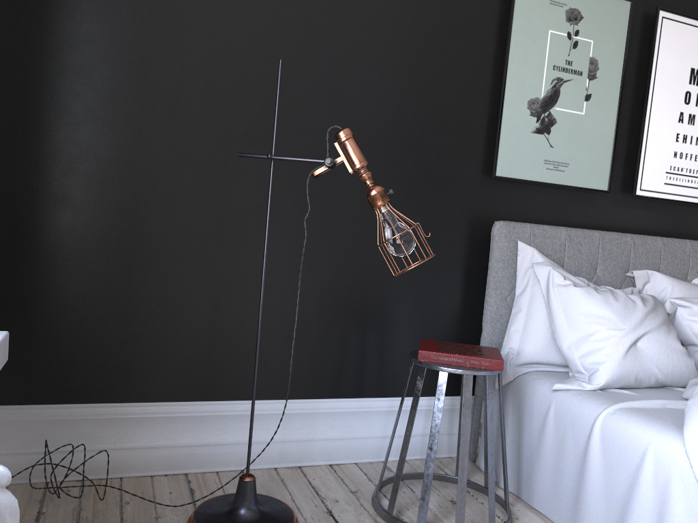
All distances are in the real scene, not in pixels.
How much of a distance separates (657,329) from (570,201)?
950mm

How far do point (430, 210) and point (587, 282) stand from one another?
88 cm

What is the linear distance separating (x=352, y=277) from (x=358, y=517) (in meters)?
1.12

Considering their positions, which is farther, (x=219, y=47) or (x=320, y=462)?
(x=320, y=462)

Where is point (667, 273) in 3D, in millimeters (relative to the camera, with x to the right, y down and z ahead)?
(1856, -1, 3520)

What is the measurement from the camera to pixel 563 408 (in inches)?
102

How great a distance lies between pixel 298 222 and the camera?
2.88 metres

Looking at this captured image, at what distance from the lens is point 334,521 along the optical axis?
2.46m

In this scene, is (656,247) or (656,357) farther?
(656,247)

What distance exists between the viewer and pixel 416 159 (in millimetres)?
3068

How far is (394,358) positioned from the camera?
124 inches

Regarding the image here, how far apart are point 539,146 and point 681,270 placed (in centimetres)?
118

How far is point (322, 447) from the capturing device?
3013mm

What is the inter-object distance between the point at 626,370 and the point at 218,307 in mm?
1845

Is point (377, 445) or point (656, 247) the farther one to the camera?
point (656, 247)

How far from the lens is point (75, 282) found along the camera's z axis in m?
2.57

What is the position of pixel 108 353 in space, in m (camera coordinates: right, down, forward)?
(-1.05, 0.35, 2.65)

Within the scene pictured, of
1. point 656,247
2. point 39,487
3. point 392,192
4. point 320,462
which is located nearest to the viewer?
point 392,192

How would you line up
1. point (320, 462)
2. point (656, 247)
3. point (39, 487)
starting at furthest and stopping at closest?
1. point (656, 247)
2. point (320, 462)
3. point (39, 487)

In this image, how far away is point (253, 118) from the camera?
276 centimetres

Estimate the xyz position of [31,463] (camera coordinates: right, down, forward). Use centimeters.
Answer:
(-134, 80, 255)

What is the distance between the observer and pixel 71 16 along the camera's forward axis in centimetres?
245

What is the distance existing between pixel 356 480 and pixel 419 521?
0.54m
